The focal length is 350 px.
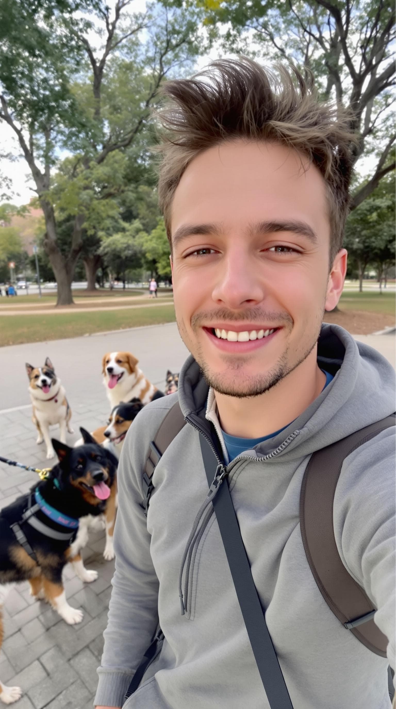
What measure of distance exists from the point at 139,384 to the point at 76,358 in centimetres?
563

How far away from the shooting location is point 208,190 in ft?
3.48

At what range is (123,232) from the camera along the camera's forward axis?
34.1 metres

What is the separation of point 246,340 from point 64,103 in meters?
11.1

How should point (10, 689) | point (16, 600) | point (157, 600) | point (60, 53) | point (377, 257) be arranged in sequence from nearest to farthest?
point (157, 600) < point (10, 689) < point (16, 600) < point (60, 53) < point (377, 257)

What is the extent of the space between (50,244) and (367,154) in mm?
15340

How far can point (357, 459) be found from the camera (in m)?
0.90

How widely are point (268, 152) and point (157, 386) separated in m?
6.68

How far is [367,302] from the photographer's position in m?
23.5

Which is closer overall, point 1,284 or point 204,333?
point 204,333

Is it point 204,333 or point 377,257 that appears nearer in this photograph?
point 204,333

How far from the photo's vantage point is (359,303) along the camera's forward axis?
22.5m

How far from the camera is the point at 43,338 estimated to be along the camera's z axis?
12.6m

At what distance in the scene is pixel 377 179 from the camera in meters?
12.9

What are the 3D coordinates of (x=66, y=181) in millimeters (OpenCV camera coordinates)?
(-5815, -7634, 15594)

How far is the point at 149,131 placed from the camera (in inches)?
59.6

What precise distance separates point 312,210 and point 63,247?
122ft

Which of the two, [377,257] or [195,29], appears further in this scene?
[377,257]

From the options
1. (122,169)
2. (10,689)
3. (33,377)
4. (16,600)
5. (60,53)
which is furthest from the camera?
(122,169)

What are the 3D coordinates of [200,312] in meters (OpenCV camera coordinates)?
(0.01, -0.13, 1.09)

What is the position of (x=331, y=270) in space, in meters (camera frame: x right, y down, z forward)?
(0.45, -0.28, 1.18)

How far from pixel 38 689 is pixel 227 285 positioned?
2.65 m

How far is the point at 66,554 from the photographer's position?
2.53m
